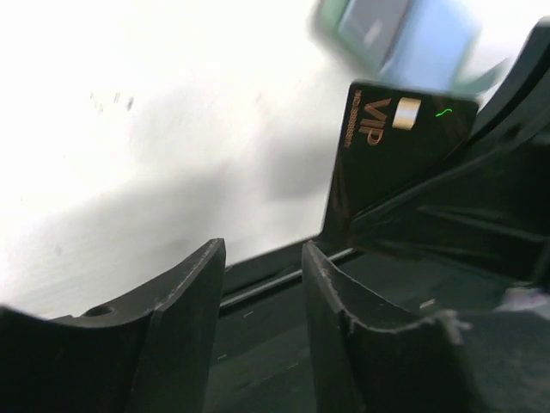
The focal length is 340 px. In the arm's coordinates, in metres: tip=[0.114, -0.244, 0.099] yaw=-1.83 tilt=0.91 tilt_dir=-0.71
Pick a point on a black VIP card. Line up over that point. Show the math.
Black VIP card: at (398, 132)
Where the gripper would land: (204, 225)
Gap right in the image ≈ 0.056 m
Gap up in the image ≈ 0.052 m
Image right, in the arm's axes = (cos(yaw), sin(yaw)) = (cos(-1.83), sin(-1.83)) = (-0.256, -0.967)
Image up, in the arm's axes = (-sin(yaw), cos(yaw)) = (0.967, -0.256)
Move = gap right · image right + gap up · image up = 0.056 · (-0.256, -0.967) + 0.052 · (0.967, -0.256) = (0.036, -0.067) m
Target = tip + move = (0.114, -0.244) + (0.036, -0.067) = (0.150, -0.311) m
Length of the move = √(0.036² + (-0.067)²) = 0.076 m
Lined up to begin with (within 0.02 m)? 0.076 ≥ 0.02, so no
